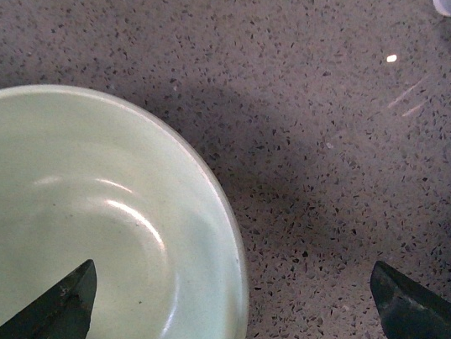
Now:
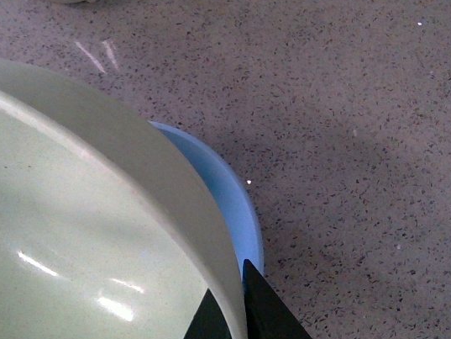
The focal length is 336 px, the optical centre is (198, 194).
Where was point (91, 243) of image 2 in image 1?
out of view
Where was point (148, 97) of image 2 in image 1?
out of view
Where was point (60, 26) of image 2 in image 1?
out of view
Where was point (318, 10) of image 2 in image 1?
out of view
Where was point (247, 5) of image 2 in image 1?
out of view
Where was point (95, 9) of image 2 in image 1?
out of view
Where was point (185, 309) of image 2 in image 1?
out of view
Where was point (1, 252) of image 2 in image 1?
out of view
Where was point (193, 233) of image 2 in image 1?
moved
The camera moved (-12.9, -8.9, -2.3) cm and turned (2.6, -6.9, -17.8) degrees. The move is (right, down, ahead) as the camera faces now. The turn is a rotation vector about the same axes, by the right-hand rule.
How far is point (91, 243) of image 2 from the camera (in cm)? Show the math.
Match in image 1: out of view, so can't triangulate
Depth by eye ≈ 13.8 cm
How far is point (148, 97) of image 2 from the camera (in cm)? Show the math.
Match in image 1: out of view, so can't triangulate
Depth by eye ≈ 23.4 cm
